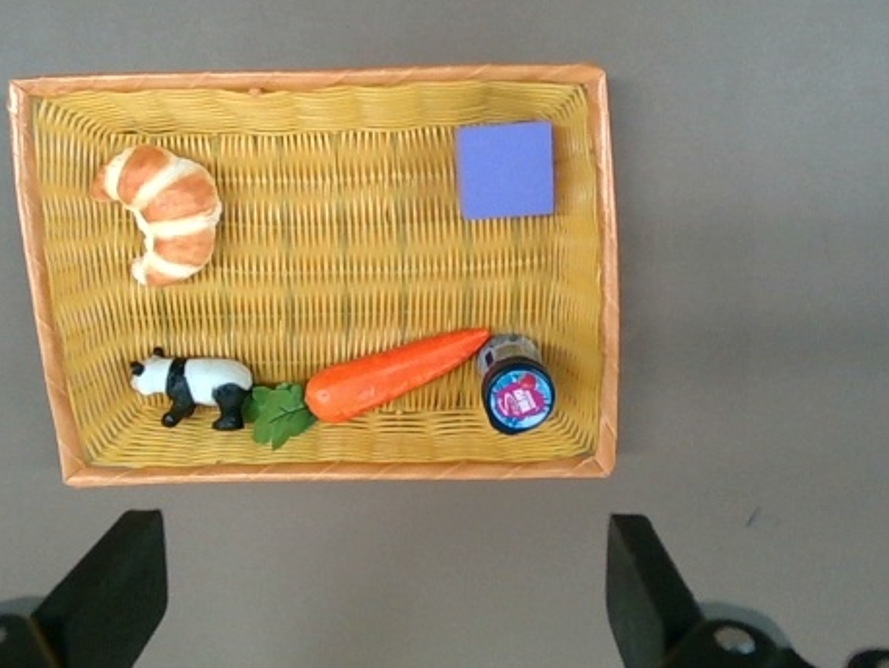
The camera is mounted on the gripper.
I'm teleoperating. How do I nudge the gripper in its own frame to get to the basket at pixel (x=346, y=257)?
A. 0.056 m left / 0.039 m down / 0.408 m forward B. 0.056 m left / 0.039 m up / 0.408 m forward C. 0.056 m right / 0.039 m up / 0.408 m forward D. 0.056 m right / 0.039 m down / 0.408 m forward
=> B. 0.056 m left / 0.039 m up / 0.408 m forward
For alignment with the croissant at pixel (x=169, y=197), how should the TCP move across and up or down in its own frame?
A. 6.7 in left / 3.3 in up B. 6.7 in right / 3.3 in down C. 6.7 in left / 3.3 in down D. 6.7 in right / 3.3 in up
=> A. 6.7 in left / 3.3 in up
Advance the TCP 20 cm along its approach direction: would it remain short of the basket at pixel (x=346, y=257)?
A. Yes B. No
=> A. Yes
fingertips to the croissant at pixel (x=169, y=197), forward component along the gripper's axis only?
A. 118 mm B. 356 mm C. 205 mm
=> B. 356 mm
